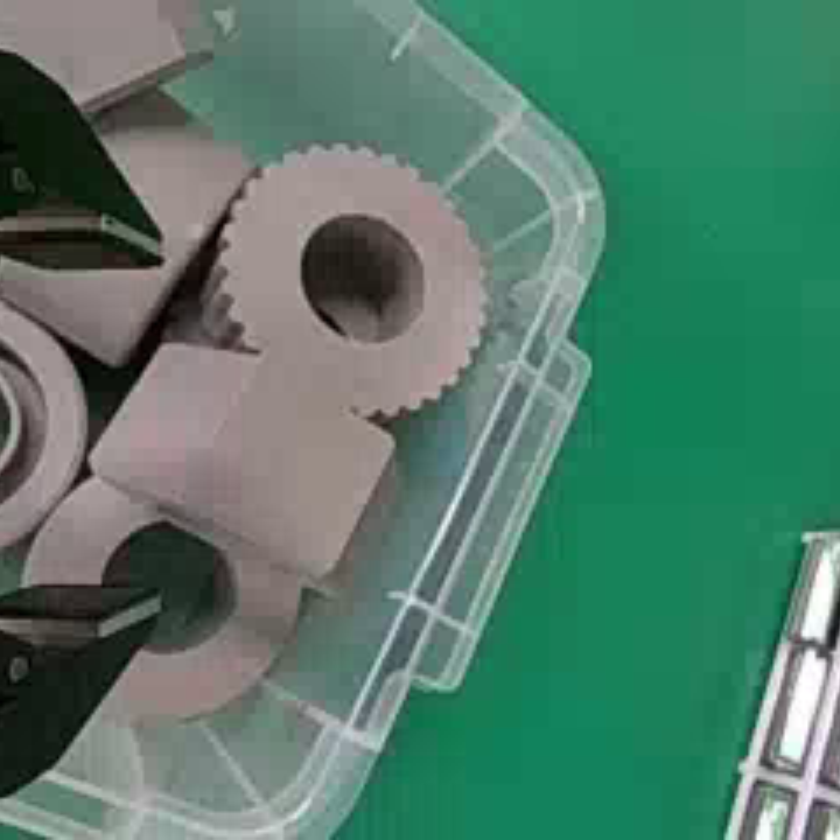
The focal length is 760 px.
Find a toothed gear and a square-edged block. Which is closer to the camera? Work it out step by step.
Toothed gear: at (351, 288), depth: about 33.1 cm
Square-edged block: at (187, 169), depth: about 26.6 cm
Depths: 26.6 < 33.1
Answer: square-edged block
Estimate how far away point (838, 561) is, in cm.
48.3
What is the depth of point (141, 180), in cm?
26.3
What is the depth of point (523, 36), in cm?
48.1
